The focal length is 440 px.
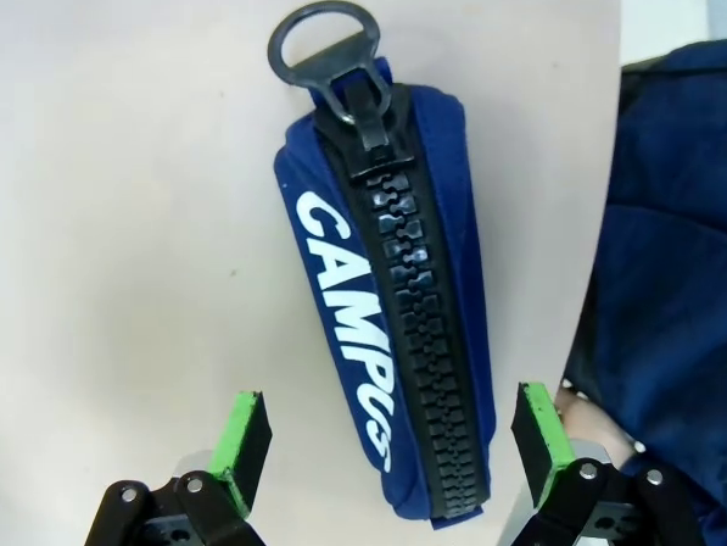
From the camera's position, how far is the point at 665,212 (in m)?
0.228

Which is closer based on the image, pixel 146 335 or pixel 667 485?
pixel 667 485

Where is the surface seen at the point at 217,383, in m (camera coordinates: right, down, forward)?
(-0.083, 0.062, 0.236)

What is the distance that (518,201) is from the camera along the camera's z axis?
0.229m

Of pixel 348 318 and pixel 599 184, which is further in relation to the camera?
pixel 599 184

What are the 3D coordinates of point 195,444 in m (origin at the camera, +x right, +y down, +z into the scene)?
(-0.104, 0.105, 0.246)

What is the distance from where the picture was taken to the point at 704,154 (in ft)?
0.640

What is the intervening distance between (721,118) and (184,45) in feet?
0.953

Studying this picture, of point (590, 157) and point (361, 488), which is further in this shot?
point (361, 488)

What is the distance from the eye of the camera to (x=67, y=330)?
21.4 cm

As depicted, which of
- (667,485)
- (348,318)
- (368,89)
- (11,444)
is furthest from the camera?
(11,444)

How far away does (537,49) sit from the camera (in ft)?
0.673

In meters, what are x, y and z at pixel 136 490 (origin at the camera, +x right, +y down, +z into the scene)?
(-0.054, 0.051, 0.086)

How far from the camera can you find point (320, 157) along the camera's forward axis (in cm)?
14.1

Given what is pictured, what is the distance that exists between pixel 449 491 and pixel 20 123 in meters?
0.280

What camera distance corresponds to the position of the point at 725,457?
190 mm

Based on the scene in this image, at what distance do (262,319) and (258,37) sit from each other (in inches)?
5.64

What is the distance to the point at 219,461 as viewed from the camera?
0.336 feet

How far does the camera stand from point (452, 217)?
0.142 meters

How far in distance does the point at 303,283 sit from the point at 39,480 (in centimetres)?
25.9

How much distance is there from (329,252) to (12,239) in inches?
7.21

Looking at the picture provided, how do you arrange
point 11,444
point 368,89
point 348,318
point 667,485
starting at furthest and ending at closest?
point 11,444 → point 348,318 → point 368,89 → point 667,485

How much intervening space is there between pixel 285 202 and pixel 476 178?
9.9 centimetres
